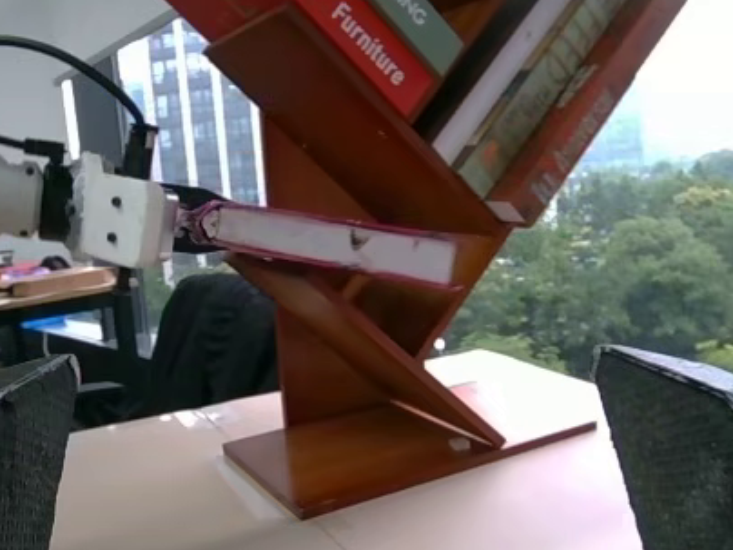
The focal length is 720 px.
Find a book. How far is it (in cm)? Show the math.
Position in the image: (517, 200)
Edges: (571, 86), (609, 113)
Span in the image = sqrt((609 - 571)**2 + (113 - 86)**2) = 47 px
Physical span ~ 3.1 cm
Depth = focal length * physical span / span in the image = 720 * 3.1 / 47 = 47.5 cm
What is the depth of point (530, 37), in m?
0.45
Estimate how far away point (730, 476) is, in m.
0.07
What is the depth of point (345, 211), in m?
0.58
